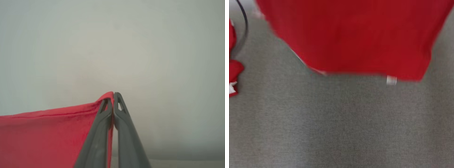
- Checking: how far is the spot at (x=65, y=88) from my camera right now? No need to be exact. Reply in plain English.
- I'd say 45 centimeters.
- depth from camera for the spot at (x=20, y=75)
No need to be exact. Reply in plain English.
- Somewhere near 50 centimeters.
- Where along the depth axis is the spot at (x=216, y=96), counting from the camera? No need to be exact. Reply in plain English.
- Somewhere near 29 centimeters.
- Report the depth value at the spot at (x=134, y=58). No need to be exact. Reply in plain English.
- It's roughly 33 centimeters from the lens.
